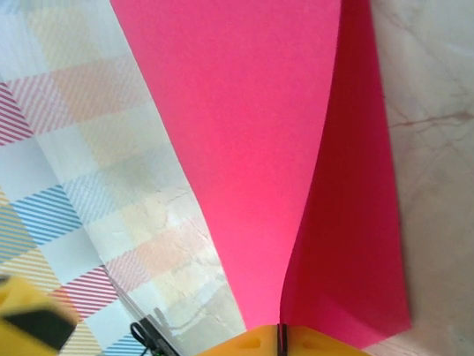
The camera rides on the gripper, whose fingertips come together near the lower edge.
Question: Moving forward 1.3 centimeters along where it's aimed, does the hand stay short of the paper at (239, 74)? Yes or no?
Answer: Yes.

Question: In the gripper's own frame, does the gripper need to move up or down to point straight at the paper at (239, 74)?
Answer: Go up.

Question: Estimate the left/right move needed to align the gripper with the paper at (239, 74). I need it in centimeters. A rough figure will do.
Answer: Left 1 centimeter.

